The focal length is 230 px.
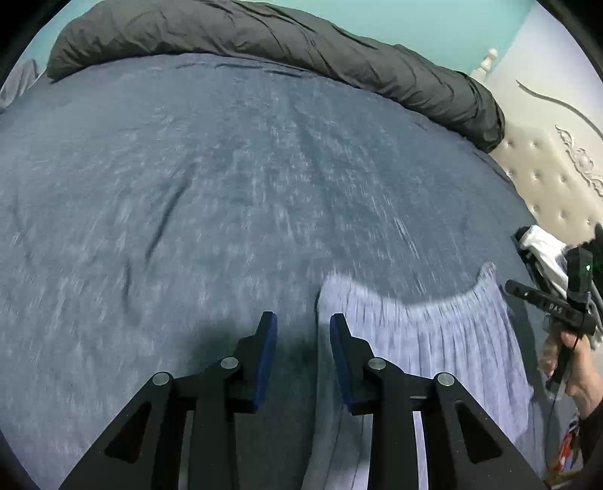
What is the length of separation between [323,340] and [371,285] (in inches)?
2.71

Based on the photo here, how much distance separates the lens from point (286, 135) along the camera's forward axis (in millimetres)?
268

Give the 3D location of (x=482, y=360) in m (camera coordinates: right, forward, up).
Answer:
(0.207, 0.182, -0.121)

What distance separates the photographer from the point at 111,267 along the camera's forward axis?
12.3cm

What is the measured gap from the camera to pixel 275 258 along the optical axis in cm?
17.4

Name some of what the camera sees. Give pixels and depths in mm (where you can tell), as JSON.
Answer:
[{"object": "gathered elastic waistband", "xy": [433, 339], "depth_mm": 181}, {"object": "dark blue patterned bedspread", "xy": [225, 188], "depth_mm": 191}, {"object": "dark grey rolled duvet", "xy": [283, 41]}]

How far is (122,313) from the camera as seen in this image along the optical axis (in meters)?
0.113

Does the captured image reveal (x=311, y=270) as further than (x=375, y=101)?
No

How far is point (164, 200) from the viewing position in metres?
0.164

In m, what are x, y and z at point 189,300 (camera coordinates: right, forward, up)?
(-0.075, 0.136, -0.030)

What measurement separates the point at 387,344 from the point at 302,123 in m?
0.309

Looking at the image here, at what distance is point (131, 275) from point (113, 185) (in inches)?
3.92

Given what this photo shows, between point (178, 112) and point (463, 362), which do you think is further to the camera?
point (178, 112)

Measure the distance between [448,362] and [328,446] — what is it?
13.9 cm

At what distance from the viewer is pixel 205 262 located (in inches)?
6.02

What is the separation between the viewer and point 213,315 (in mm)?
137

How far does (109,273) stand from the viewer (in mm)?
120

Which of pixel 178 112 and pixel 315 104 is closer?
pixel 178 112
